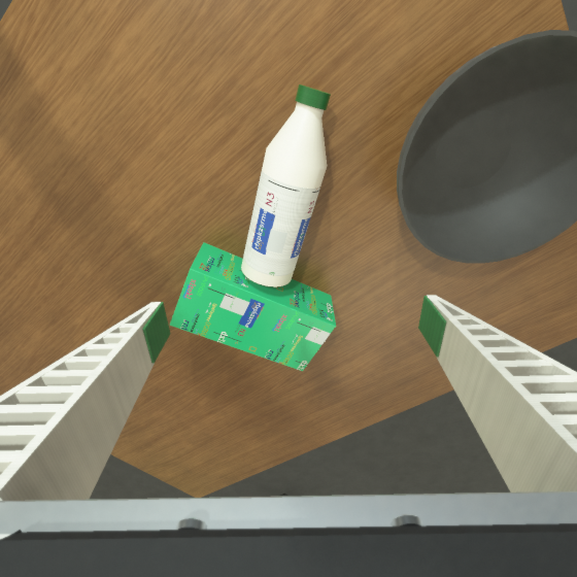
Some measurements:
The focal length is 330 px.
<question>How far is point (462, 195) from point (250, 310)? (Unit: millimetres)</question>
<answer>275</answer>
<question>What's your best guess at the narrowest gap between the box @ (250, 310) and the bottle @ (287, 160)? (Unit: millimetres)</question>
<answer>7</answer>
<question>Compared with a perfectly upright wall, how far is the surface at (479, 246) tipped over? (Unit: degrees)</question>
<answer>18</answer>
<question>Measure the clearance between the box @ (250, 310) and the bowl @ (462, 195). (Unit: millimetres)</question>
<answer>137</answer>
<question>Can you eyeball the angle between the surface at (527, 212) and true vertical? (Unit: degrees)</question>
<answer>31</answer>
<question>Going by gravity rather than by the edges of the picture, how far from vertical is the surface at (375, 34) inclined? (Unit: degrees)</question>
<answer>90</answer>
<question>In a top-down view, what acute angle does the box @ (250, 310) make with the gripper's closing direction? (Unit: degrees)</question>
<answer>27</answer>
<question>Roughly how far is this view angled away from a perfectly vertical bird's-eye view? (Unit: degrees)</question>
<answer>34</answer>
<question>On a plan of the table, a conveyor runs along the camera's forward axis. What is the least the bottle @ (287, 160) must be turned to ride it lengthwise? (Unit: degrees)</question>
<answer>14</answer>
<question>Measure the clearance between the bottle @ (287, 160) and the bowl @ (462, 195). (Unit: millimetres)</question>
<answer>67</answer>
